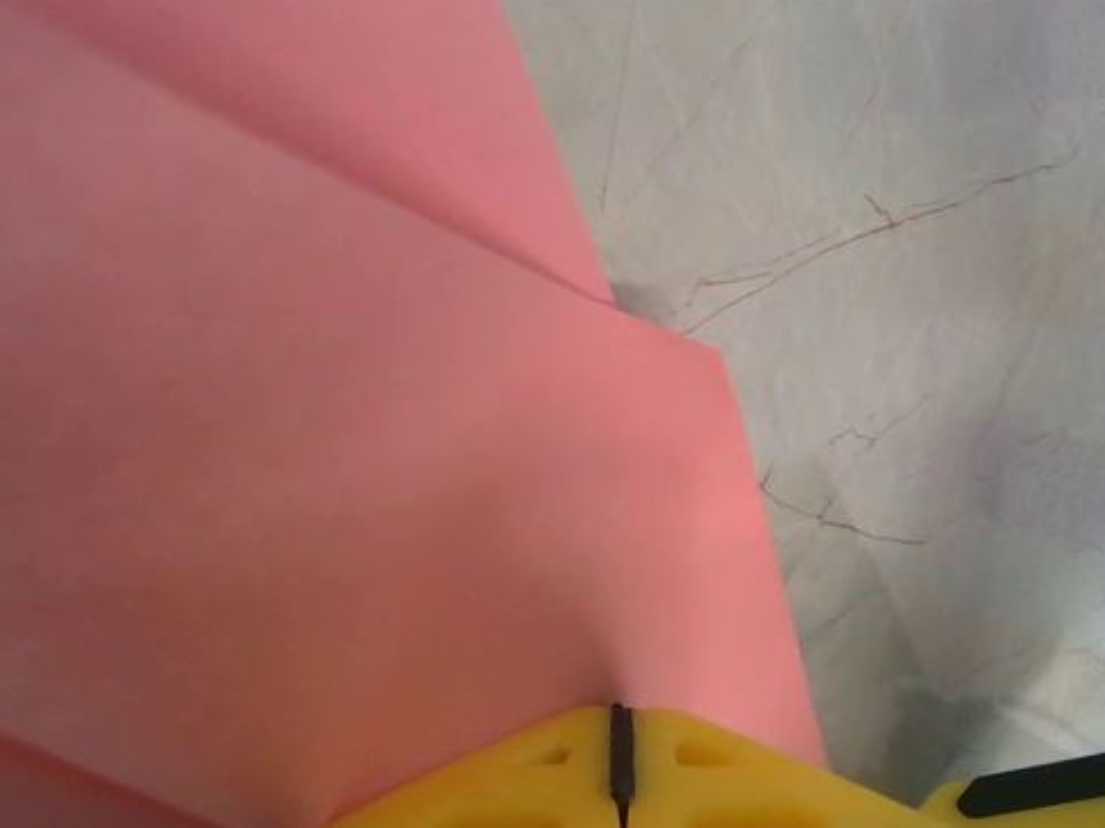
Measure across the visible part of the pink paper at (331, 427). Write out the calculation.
Physical size ≈ 4.6 cm
Edge pixels: (151, 796), (431, 225)
Size in pixels = √((431 − 151)² + (796 − 225)²) = 636 px
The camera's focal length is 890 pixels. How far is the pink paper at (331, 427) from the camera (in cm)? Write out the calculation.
Depth = focal length × physical size / size in pixels = 890 × 4.6 / 636 = 6.4 cm
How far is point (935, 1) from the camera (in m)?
0.116
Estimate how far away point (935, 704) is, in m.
0.152
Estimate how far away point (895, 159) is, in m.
0.115
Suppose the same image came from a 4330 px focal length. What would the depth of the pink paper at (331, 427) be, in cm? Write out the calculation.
Depth = focal length × physical size / size in pixels = 4330 × 4.6 / 636 = 31.3 cm
